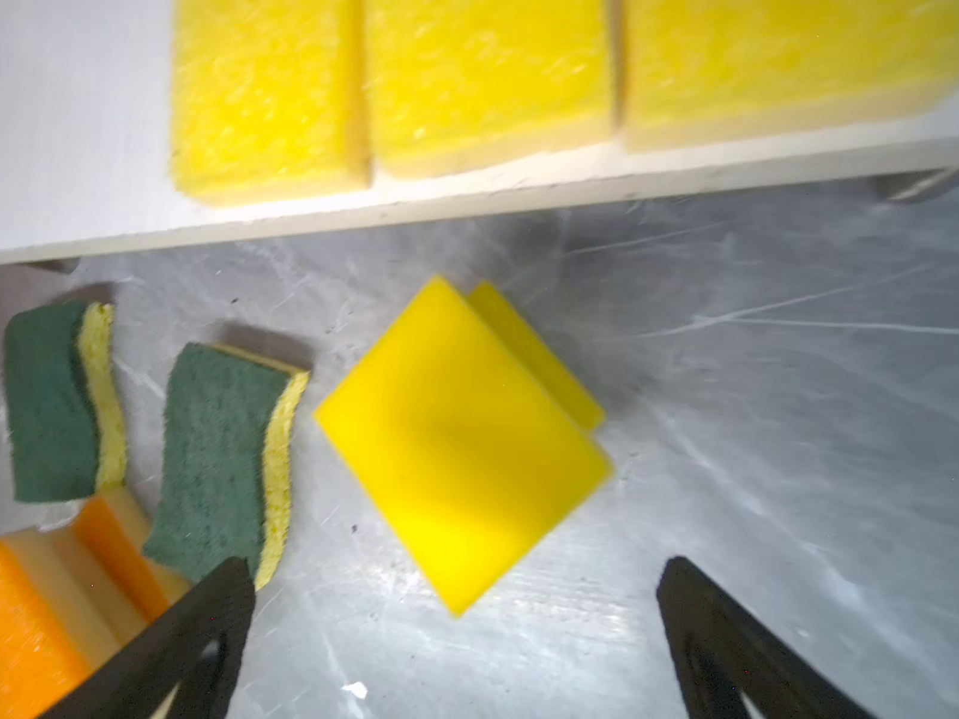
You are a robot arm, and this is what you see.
**Question:** If a printer prints this photo starting from its bottom edge, which of the green-topped sponge seen at x=64, y=413 or the coarse yellow rectangular foam sponge seen at x=268, y=128 gets printed first?
**Answer:** the green-topped sponge

**Question:** If a depth map placed the green-topped sponge seen at x=64, y=413 at the distance where the coarse yellow rectangular foam sponge seen at x=268, y=128 really is, would the mapped distance for the green-topped sponge seen at x=64, y=413 be too low or too high?
**Answer:** too low

**Question:** In image coordinates where x increases rightward, what sign, negative or positive, does the horizontal displacement from the coarse yellow rectangular foam sponge seen at x=268, y=128 to the green-topped sponge seen at x=64, y=413 have?
**Answer:** negative

**Question:** Rotate this image 180 degrees: would the coarse yellow rectangular foam sponge seen at x=268, y=128 then appear higher than the green-topped sponge seen at x=64, y=413?
**Answer:** no

**Question:** To tow the coarse yellow rectangular foam sponge seen at x=268, y=128 further from the centre of the photo, which side of it should the rope be tied to, left or right?
**Answer:** left

